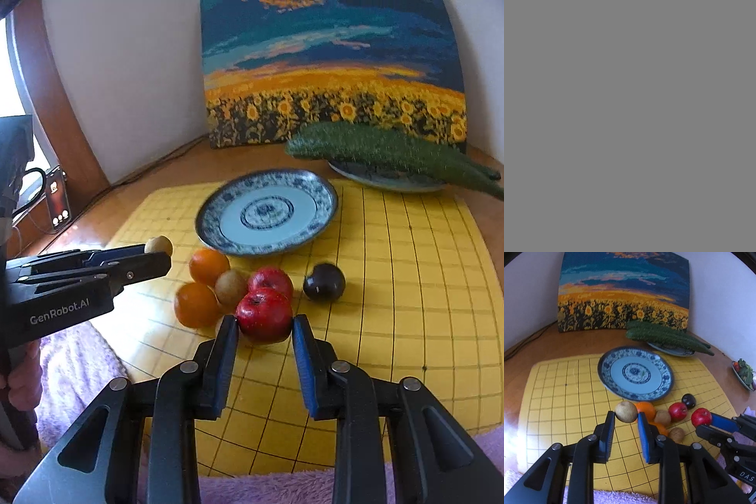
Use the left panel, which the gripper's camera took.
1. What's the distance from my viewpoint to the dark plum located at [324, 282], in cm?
15.1 cm
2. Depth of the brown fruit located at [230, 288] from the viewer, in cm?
16.8 cm
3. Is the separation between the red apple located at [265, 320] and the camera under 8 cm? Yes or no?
no
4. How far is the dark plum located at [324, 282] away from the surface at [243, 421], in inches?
4.1 in
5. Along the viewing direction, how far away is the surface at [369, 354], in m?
0.128 m
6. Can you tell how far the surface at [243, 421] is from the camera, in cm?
11.9 cm
